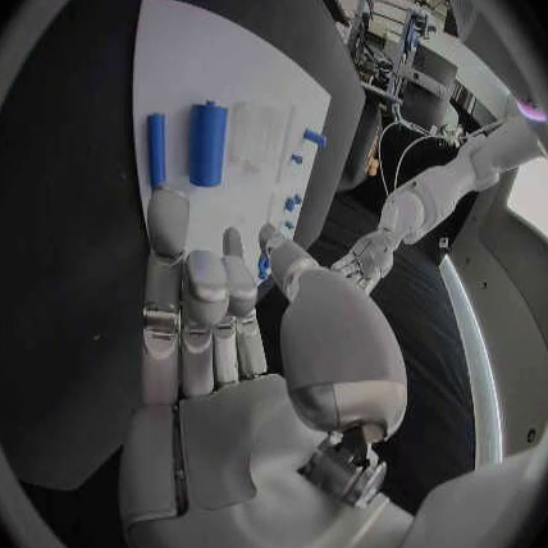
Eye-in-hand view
Query: Which one is farther, camera-wise: the surface at (410, 311) or the surface at (259, 193)?
Options: the surface at (259, 193) | the surface at (410, 311)
Result: the surface at (410, 311)
Query: Depth estimate for the surface at (304, 88), please.
Options: 21.8 cm | 70.0 cm | 39.1 cm
Result: 21.8 cm
Query: How much distance separates the camera from the surface at (206, 364)?
Options: 13.2 cm | 5.4 cm | 8.5 cm | 20.6 cm
Result: 8.5 cm
Query: How far from the surface at (177, 100) is the surface at (360, 223)?
Options: 246.4 cm | 125.6 cm
Result: 246.4 cm
Query: I'd like to know which is nearer the camera: the surface at (177, 100) or the surface at (136, 284).
Options: the surface at (177, 100) | the surface at (136, 284)
Result: the surface at (177, 100)
Query: Say the depth of the surface at (360, 223).
Options: 217.0 cm | 316.9 cm
Result: 217.0 cm
